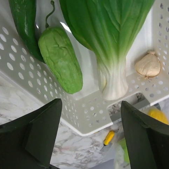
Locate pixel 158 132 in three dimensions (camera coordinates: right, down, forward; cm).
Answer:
(3.4, 2.2, 6.0)

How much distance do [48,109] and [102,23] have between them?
0.097 m

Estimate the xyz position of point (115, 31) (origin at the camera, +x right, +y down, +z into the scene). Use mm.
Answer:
(33, -56, 144)

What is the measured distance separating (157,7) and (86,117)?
0.225 metres

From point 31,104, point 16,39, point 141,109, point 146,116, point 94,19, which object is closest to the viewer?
point 146,116

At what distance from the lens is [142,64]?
0.250 metres

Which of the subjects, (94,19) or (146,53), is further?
(146,53)

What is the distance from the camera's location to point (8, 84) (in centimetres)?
24.0

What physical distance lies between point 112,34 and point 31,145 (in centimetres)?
12.6

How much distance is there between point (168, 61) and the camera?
0.230 metres

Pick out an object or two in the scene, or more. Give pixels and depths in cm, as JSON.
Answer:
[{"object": "beige garlic bulb", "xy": [148, 65], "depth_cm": 24.6}, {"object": "white basket", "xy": [88, 123], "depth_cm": 27.1}, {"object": "wrinkled green gourd", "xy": [59, 58], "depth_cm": 17.8}, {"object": "bok choy", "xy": [105, 31], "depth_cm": 14.5}, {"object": "dark green vegetable", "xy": [24, 21], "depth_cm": 15.0}]

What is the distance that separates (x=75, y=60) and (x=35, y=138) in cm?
12.9

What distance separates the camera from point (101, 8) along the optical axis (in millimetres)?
125

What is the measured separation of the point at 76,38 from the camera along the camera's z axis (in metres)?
0.171

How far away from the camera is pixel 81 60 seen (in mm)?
244

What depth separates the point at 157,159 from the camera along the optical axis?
5.9 cm

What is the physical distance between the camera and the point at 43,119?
102 millimetres

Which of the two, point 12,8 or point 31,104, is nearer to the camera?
point 12,8
